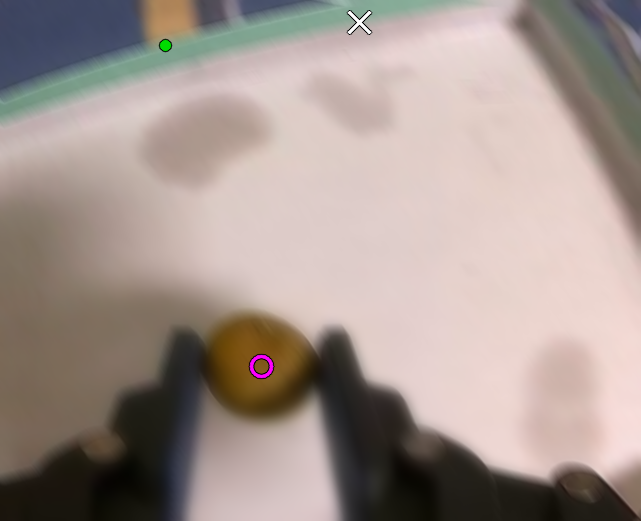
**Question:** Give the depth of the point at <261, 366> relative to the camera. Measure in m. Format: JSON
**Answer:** {"value_m": 0.110}

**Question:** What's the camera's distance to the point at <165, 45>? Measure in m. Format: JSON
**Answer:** {"value_m": 0.207}

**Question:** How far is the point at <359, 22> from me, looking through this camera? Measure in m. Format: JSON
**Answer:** {"value_m": 0.218}

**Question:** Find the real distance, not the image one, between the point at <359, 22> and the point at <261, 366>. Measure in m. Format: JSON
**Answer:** {"value_m": 0.170}

